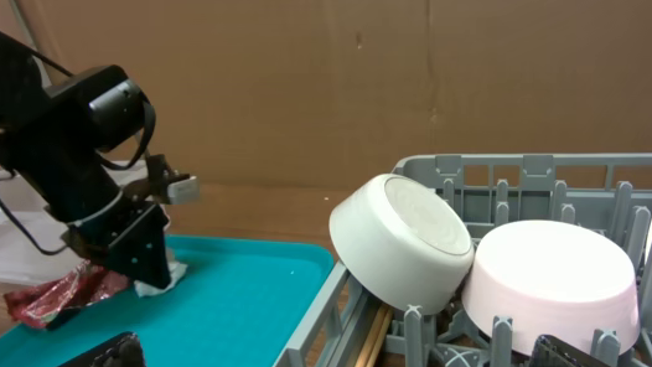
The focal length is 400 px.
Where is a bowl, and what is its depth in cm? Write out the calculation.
Position in the image: (400, 236)
Opposite edges: (354, 193), (453, 292)
Apparent size = √((453 − 354)² + (292 − 193)²) = 140 px
Physical size ≈ 9.9 cm
Distance from the camera = focal length × physical size ÷ apparent size = 400 × 9.9 ÷ 140 = 28.3 cm
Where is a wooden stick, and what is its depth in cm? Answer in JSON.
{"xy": [361, 362], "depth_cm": 29.0}
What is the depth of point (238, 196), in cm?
71.7
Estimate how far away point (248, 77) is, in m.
0.671
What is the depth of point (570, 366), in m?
0.078
